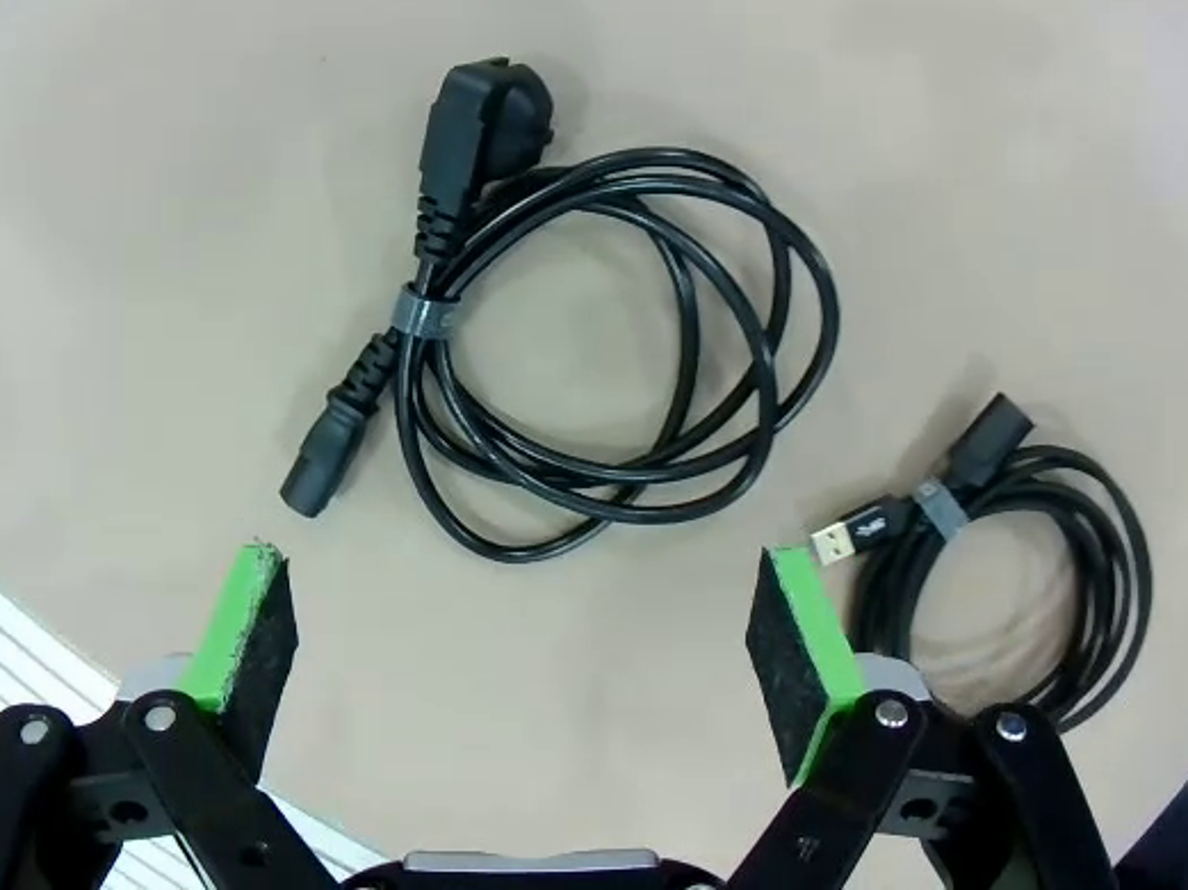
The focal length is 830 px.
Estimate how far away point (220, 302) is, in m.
0.281
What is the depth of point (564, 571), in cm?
28.2
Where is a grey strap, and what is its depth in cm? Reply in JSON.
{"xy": [422, 318], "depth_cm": 25.1}
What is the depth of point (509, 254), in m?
0.269
